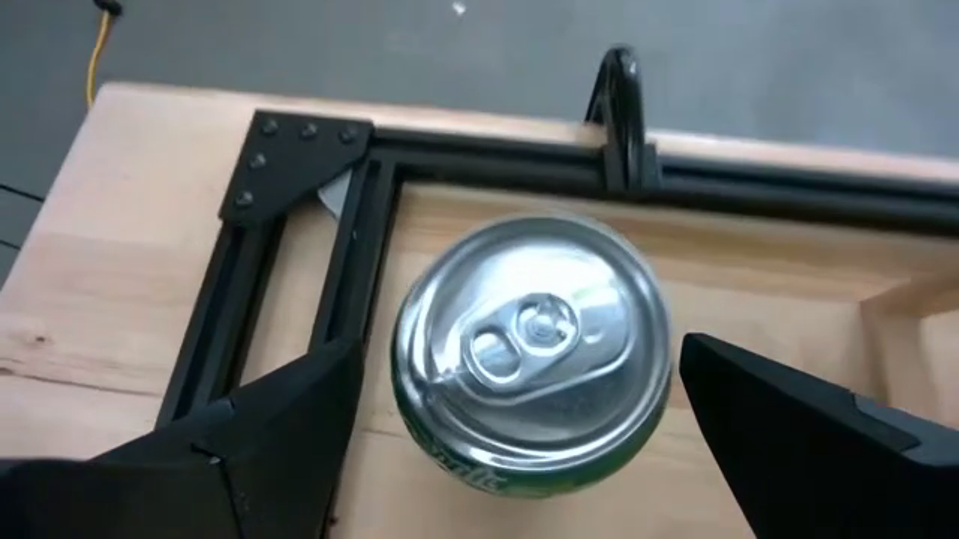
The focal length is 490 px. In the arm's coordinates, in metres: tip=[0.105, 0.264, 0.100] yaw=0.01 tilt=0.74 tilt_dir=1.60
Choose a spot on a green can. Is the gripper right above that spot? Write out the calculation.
Green can: at (528, 357)
Spot straight below the gripper: (527, 358)
Offset right in the image ≈ 0.000 m
Offset up in the image ≈ 0.000 m
Image right, in the arm's axes = (cos(yaw), sin(yaw)) = (cos(0.01), sin(0.01)) = (1.000, 0.010)
Image up, in the arm's axes = (-sin(yaw), cos(yaw)) = (-0.010, 1.000)
Move = offset right × image right + offset up × image up = 0.000 × (1.000, 0.010) + 0.000 × (-0.010, 1.000) = (0.000, 0.000) m
Target = tip + move = (0.105, 0.264) + (0.000, 0.000) = (0.105, 0.264) m
Distance to move = √(0.000² + 0.000²) = 0.000 m
Lined up (within 0.02 m)? 0.000 < 0.02, so yes
